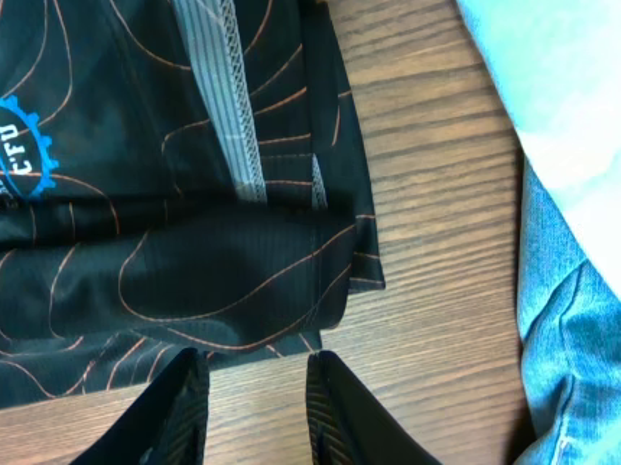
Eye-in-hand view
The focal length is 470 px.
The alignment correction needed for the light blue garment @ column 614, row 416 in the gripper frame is 15.4cm right and 9.5cm down.
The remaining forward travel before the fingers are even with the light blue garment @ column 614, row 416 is 7.3cm.
